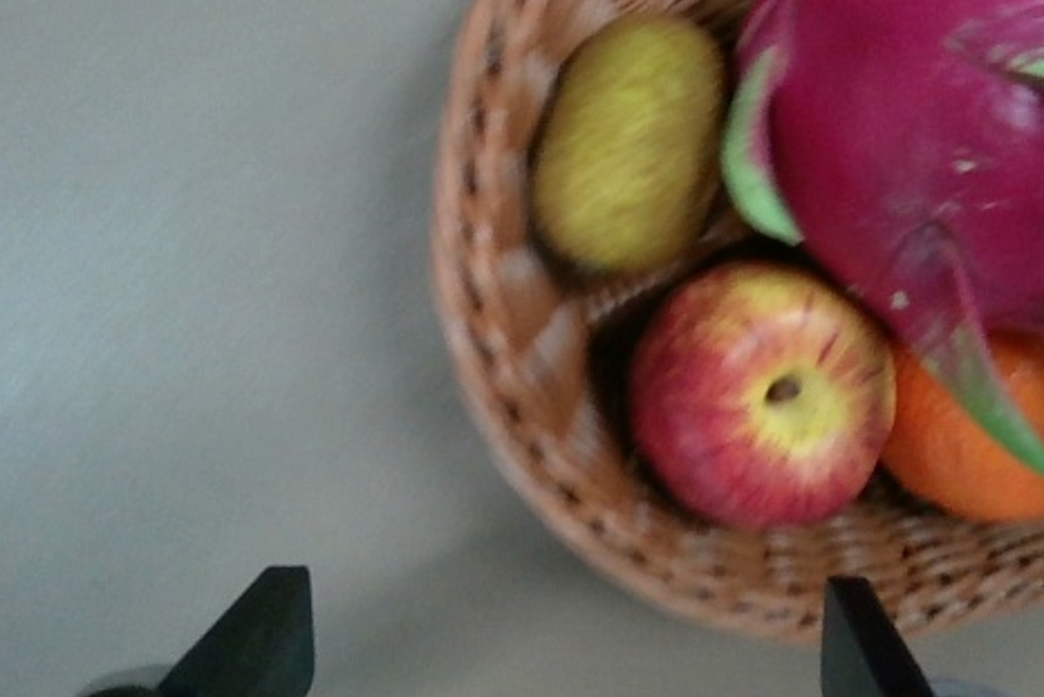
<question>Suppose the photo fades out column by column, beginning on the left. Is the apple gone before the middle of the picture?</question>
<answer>no</answer>
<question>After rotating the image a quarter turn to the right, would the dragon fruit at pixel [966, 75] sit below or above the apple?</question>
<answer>below</answer>
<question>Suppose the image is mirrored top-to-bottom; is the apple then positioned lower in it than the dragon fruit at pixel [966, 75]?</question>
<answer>no</answer>
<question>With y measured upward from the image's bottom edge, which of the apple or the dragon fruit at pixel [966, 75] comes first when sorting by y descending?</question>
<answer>the dragon fruit</answer>
